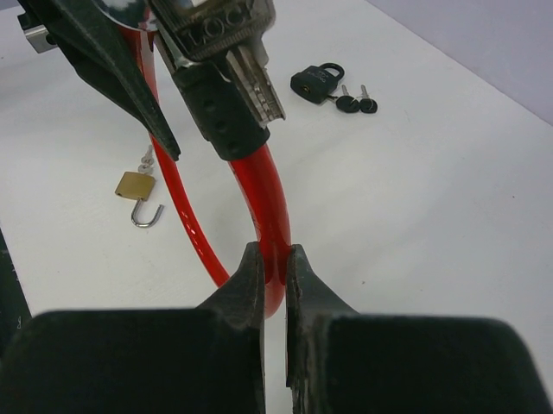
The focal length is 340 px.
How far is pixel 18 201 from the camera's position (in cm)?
39.2

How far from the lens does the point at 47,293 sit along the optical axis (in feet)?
1.112

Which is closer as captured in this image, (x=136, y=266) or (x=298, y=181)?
(x=136, y=266)

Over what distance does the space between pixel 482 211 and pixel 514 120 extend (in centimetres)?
19.2

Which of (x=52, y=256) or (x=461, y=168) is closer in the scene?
(x=52, y=256)

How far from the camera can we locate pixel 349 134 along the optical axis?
1.543 ft

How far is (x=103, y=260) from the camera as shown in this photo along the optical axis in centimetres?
36.0

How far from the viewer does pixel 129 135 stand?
0.450 m

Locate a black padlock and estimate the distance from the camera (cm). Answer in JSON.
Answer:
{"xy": [315, 82], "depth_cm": 48.5}

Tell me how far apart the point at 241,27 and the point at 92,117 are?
1.522ft

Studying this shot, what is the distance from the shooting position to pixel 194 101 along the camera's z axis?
0.093m

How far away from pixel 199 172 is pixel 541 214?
1.414ft

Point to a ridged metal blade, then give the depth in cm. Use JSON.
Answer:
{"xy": [255, 82], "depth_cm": 9.0}

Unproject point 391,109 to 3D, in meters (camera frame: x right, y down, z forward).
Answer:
(0.167, -0.150, 0.500)

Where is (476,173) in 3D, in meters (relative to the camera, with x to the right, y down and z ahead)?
(0.262, -0.050, 0.446)

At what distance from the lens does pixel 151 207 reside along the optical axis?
396 mm

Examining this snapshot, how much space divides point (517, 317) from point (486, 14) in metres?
0.438

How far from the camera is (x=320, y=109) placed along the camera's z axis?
0.493 meters

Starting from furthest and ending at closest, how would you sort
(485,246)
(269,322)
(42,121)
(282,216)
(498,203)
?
(42,121)
(498,203)
(485,246)
(282,216)
(269,322)
